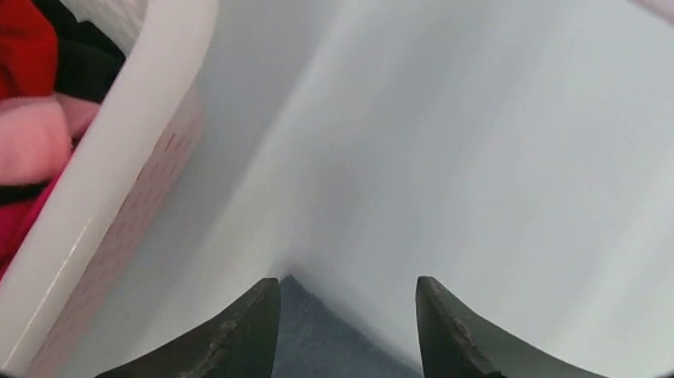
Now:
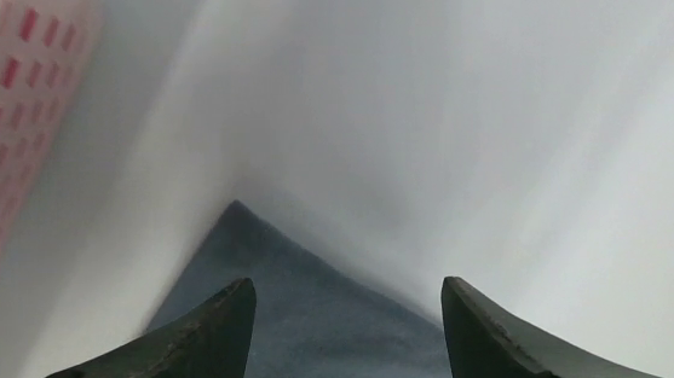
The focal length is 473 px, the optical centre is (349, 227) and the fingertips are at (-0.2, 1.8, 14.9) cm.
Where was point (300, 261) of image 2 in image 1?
[340, 331]
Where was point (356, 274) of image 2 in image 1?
[389, 348]
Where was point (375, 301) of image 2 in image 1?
[404, 373]
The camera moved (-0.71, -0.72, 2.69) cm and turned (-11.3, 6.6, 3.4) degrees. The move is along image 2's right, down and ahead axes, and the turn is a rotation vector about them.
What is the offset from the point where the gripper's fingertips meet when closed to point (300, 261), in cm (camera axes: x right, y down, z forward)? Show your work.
Same point in image 1: (340, 331)
Lens distortion: small
Without the rotation = (340, 331) rotated by (11.3, -6.6, -3.4) degrees = (289, 238)
Parallax in y = 238 - 261 = -23 px
Pixels from centre = 238 - 227 = 11 px
Depth = (focal length * move down - pixels from centre * move ahead) / parallax = (473 * (-0.72) - 11 * 2.69) / (-23) = (-340.56 - 29.59) / (-23) = -370.15 / (-23) = 16.1 cm
Right of the camera = (x - centre x) * depth / focal length = (300 - 349) * 16.1 / 473 = -1.7 cm
Down from the camera = (y - centre y) * depth / focal length = (261 - 227) * 16.1 / 473 = 1.2 cm
Offset = (right, down, depth) - fingertips = (-1.7, 1.2, 16.1) - (-0.2, 1.8, 14.9) = (-1.5, -0.6, 1.2) cm
Would the fingertips close on that exact spot? maybe
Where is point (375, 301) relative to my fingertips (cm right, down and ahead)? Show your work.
Same point in image 1: (404, 373)
Lens distortion: small
Without the rotation = (404, 373) rotated by (11.3, -6.6, -3.4) degrees = (354, 273)
Parallax in y = 273 - 301 = -28 px
Pixels from centre = 273 - 227 = 46 px
Depth = (focal length * move down - pixels from centre * move ahead) / parallax = (473 * (-0.72) - 46 * 2.69) / (-28) = (-340.56 - 123.74) / (-28) = -464.3 / (-28) = 16.6 cm
Right of the camera = (x - centre x) * depth / focal length = (375 - 349) * 16.6 / 473 = 0.9 cm
Down from the camera = (y - centre y) * depth / focal length = (301 - 227) * 16.6 / 473 = 2.6 cm
Offset = (right, down, depth) - fingertips = (0.9, 2.6, 16.6) - (-0.2, 1.8, 14.9) = (1.1, 0.8, 1.7) cm
Would the fingertips close on that exact spot? no
